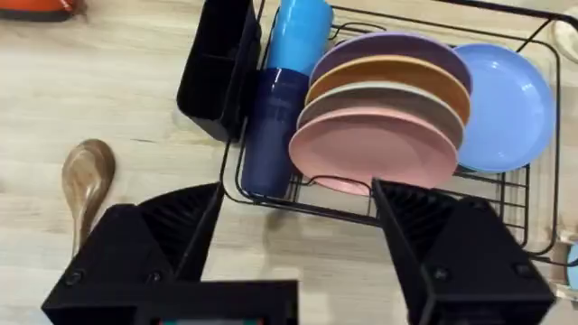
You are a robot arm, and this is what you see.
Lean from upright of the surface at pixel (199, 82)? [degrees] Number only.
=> 9
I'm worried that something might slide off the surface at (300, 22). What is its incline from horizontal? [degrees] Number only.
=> 7
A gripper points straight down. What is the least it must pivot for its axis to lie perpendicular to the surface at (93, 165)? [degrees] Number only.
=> 9
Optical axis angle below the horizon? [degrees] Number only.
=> 78
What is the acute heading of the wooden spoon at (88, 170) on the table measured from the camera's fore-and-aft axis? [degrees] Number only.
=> 2
